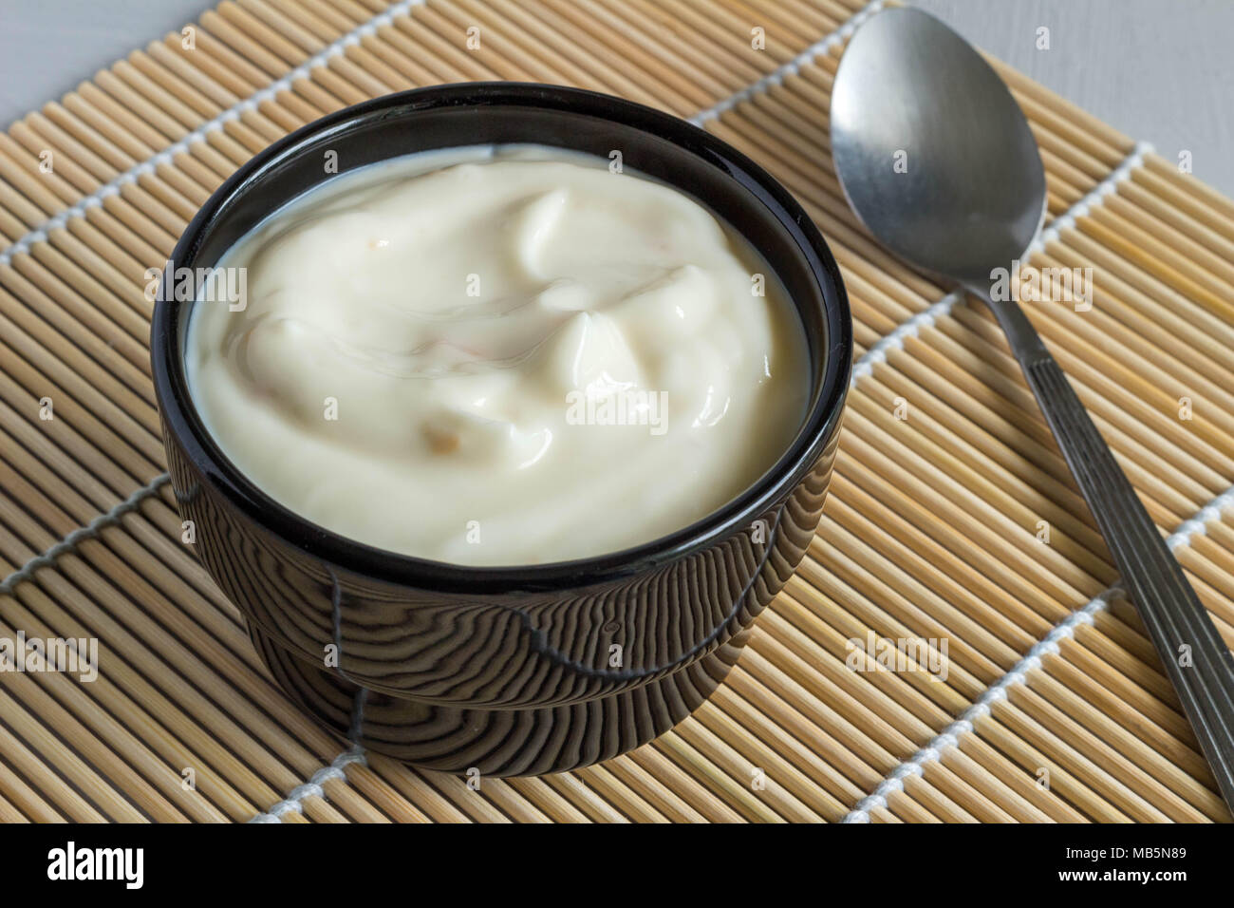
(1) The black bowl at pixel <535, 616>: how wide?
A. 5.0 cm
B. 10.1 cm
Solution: B
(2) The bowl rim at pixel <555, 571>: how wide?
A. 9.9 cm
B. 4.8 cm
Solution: A
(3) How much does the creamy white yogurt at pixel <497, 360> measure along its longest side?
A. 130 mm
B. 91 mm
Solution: B
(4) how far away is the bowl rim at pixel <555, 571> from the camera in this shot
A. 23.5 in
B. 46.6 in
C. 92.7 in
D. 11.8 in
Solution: D
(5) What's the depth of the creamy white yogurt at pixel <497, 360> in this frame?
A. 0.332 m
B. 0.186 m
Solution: A
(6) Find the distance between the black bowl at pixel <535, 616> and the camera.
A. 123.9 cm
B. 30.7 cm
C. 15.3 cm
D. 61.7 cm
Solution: B
